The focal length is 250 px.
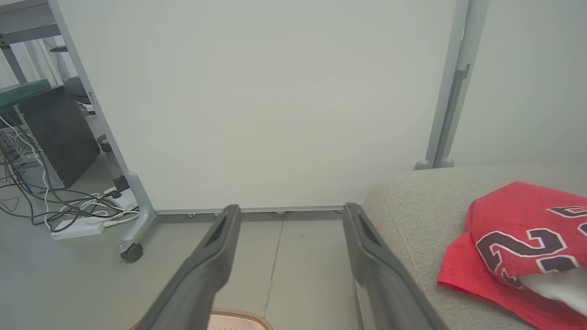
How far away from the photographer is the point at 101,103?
27.86 inches

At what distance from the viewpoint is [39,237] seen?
927mm

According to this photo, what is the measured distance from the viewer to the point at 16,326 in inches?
23.88

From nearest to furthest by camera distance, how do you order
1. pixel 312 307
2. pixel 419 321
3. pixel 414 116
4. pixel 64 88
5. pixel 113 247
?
1. pixel 419 321
2. pixel 312 307
3. pixel 414 116
4. pixel 113 247
5. pixel 64 88

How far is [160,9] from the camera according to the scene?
0.590 metres

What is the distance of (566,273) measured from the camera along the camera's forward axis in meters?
0.203

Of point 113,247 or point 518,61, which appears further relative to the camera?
point 113,247

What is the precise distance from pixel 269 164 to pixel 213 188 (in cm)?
21.5

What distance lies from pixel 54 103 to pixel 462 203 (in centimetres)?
182.0

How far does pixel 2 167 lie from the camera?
1.330 m

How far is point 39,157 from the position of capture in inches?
45.95

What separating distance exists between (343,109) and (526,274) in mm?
550

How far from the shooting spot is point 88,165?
1.513m

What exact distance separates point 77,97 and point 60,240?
0.899m

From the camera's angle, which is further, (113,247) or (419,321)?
(113,247)

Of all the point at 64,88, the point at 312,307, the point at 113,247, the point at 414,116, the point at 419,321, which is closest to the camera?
the point at 419,321

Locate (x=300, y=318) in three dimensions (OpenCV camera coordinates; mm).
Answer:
(16, 358, 586)

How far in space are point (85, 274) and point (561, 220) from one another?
1.074 m

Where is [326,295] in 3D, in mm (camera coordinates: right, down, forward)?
(81, 327, 633)

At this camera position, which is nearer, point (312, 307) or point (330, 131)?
point (312, 307)

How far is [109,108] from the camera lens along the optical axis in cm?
71.5

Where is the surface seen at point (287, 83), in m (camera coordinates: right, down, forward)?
(-0.016, -0.212, 0.670)

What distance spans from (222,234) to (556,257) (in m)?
0.270
